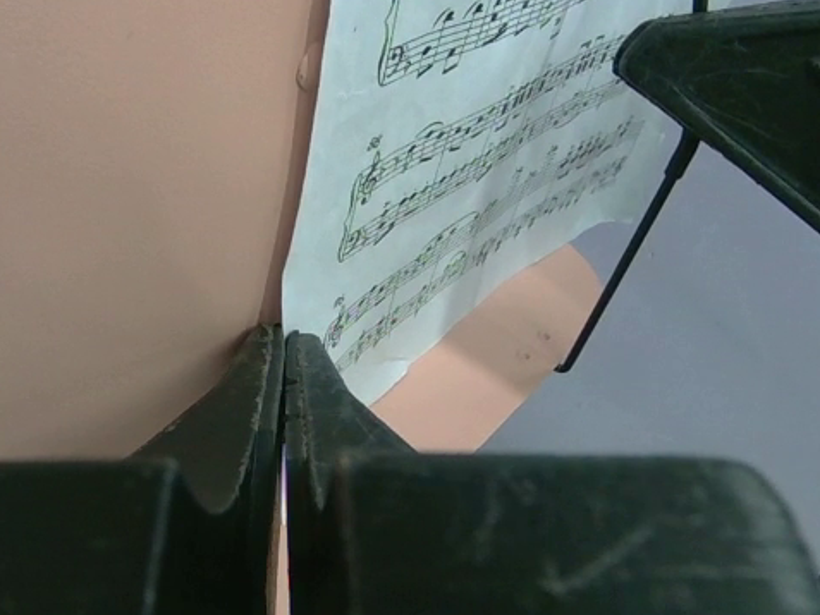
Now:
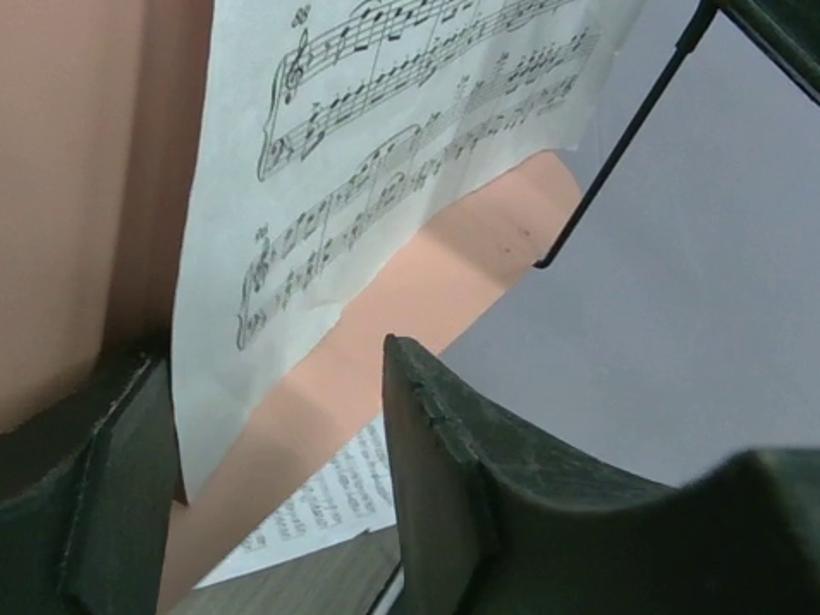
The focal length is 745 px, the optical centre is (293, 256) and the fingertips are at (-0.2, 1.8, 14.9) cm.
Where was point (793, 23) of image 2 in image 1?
[771, 154]
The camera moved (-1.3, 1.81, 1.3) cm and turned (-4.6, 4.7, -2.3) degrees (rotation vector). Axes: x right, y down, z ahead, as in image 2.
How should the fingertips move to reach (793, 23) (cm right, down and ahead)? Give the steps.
Match in image 1: (771, 154)
Lens distortion: small
Corrected for the turn = (771, 154) rotated by (4.6, -4.7, 2.3) degrees = (699, 116)
Parallax in x = 699 - 793 = -94 px
Pixels from centre = 699 - 293 = 406 px
Depth = (focal length * move right - pixels from centre * move ahead) / parallax = (745 * (-1.3) - 406 * 1.3) / (-94) = (-968.5 - 527.8) / (-94) = -1496.3 / (-94) = 15.9 cm
Right of the camera: about 10.8 cm
Down from the camera: about -5.1 cm
From the fingertips = (right, down, depth) - fingertips = (10.8, -5.1, 15.9) - (-0.2, 1.8, 14.9) = (11.0, -6.9, 1.0) cm
Between the fingers? no
